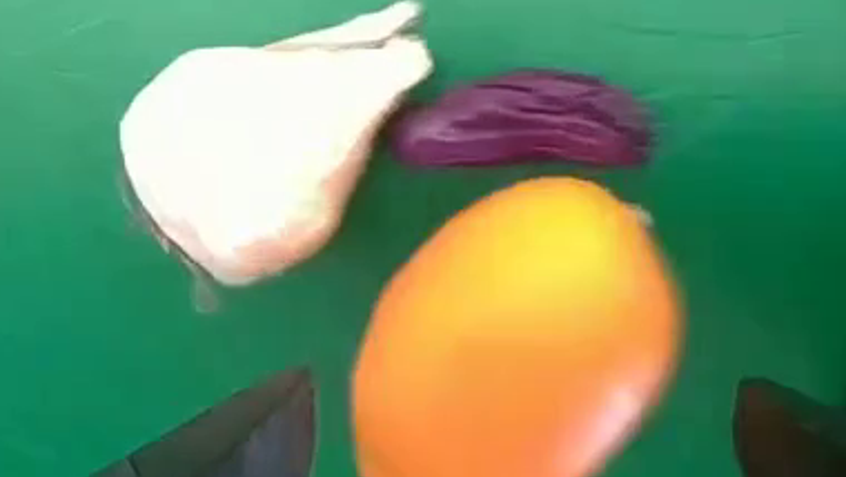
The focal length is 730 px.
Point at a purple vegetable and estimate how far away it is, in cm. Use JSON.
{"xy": [539, 114], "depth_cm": 15.0}
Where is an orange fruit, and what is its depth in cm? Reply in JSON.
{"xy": [519, 348], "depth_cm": 12.3}
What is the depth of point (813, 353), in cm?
18.5
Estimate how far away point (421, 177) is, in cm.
16.8
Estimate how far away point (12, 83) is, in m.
0.158
